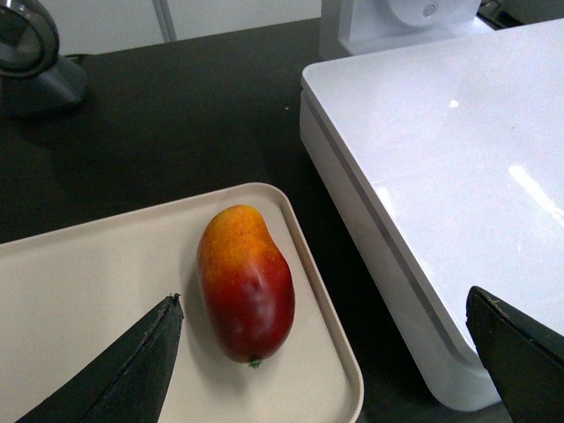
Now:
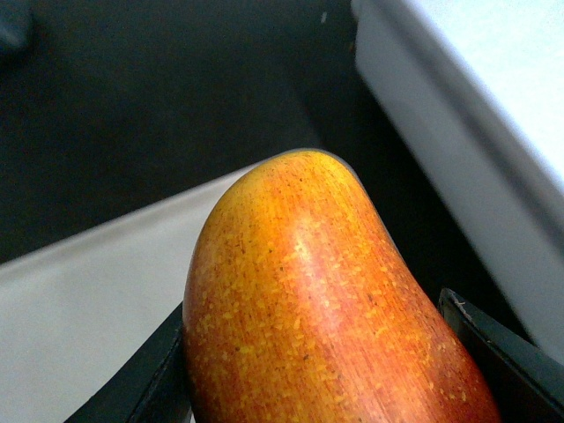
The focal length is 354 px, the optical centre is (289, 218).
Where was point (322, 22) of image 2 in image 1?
[284, 110]
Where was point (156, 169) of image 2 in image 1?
[157, 188]
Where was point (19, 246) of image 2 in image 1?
[51, 228]
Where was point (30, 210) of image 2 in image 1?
[63, 206]
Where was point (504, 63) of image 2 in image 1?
[356, 130]
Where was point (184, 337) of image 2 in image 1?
on the gripper
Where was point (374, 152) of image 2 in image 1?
[305, 189]
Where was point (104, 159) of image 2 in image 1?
[121, 178]
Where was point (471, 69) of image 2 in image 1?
[339, 131]
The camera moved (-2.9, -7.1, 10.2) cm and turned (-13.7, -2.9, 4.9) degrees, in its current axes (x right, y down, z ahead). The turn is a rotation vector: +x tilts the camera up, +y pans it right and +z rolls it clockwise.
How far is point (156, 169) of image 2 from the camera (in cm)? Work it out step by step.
Match in image 1: (157, 188)
Lens distortion: small
With the camera's turn undone = (157, 188) rotated by (13.7, 2.9, -4.9) degrees = (166, 112)
Disparity in y = 112 - 169 = -57 px
Pixels from centre = 112 - 218 = -106 px
Depth = (focal length * move down - pixels from centre * move ahead) / disparity = (354 * (-7.1) - (-106) * 10.2) / (-57) = (-2513.4 - (-1081.2)) / (-57) = -1432.2 / (-57) = 25.1 cm
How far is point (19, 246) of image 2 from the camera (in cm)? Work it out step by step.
Match in image 1: (51, 228)
Lens distortion: small
With the camera's turn undone = (51, 228) rotated by (13.7, 2.9, -4.9) degrees = (71, 163)
Disparity in y = 163 - 246 = -83 px
Pixels from centre = 163 - 218 = -55 px
Depth = (focal length * move down - pixels from centre * move ahead) / disparity = (354 * (-7.1) - (-55) * 10.2) / (-83) = (-2513.4 - (-561)) / (-83) = -1952.4 / (-83) = 23.5 cm
